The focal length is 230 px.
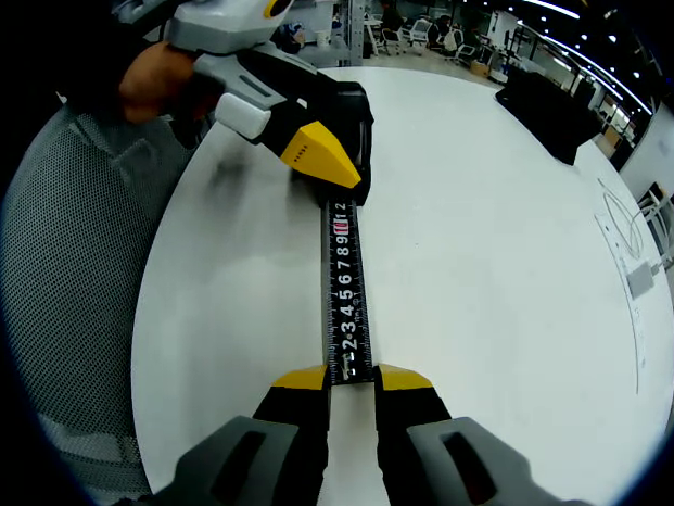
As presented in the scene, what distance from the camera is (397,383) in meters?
0.081

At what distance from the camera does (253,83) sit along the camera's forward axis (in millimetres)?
114

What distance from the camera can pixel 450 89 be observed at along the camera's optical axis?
0.337 metres

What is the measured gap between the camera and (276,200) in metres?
0.190

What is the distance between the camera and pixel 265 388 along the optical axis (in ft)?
0.387

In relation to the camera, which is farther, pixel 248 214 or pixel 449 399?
pixel 248 214

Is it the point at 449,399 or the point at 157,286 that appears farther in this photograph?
the point at 157,286

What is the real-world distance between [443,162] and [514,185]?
9.2cm

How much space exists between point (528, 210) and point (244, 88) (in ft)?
0.891

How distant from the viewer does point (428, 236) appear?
0.541ft

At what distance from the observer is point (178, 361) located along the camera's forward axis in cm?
12.5

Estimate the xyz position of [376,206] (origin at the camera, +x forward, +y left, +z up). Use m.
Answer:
(0.181, -0.031, 0.037)

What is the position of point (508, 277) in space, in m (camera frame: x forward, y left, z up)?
(0.144, -0.134, -0.019)

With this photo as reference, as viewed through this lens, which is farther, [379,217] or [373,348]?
[379,217]

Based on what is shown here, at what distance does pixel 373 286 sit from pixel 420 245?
0.048m

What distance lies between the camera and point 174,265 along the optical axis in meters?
0.164

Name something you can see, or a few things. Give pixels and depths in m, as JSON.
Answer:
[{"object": "pale blade", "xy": [346, 305], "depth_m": 0.128}]

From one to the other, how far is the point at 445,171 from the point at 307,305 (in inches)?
7.15
